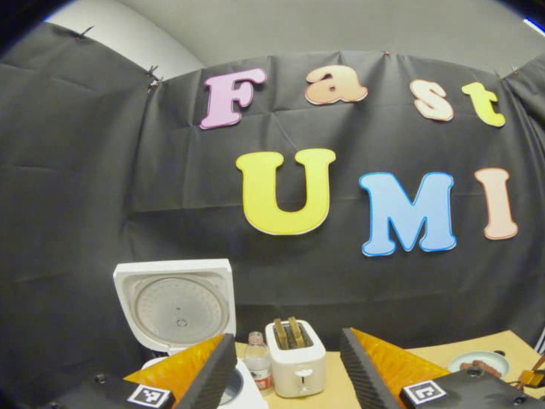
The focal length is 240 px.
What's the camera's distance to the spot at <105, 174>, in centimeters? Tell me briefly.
Estimated at 83.6cm.
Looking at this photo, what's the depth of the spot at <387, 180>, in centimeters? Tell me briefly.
I'd estimate 75.8cm.
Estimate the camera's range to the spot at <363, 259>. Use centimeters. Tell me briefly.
Approximately 75.0cm.
